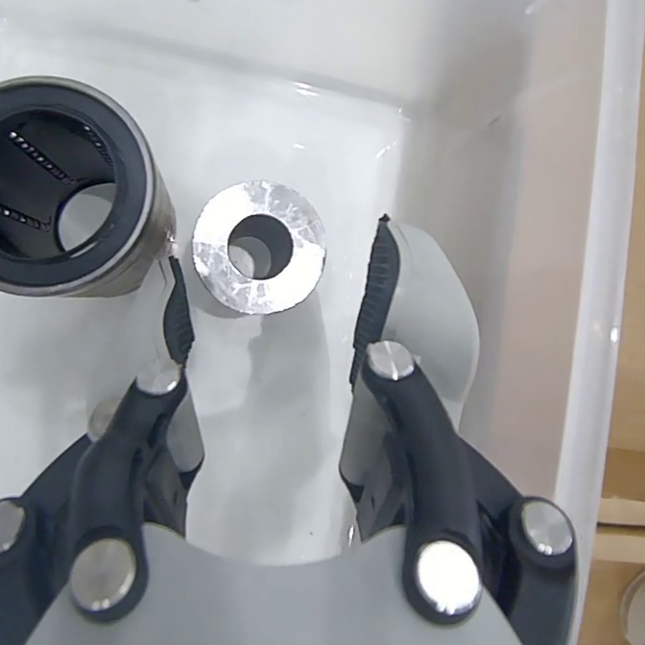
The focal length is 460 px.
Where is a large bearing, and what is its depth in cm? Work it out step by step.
Pixel: (131, 231)
Edges: (48, 78), (48, 296)
Span in pixels = 296 − 78 = 218 px
Real span ≈ 5.2 cm
Depth = focal length × real span ÷ span in pixels = 460 × 5.2 ÷ 218 = 11.0 cm
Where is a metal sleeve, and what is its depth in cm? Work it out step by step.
Pixel: (298, 274)
Edges: (190, 248), (325, 248)
Span in pixels = 325 − 190 = 135 px
Real span ≈ 3.8 cm
Depth = focal length × real span ÷ span in pixels = 460 × 3.8 ÷ 135 = 12.9 cm
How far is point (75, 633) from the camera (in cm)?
5.1
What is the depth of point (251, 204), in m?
0.13
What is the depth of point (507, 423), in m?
0.11
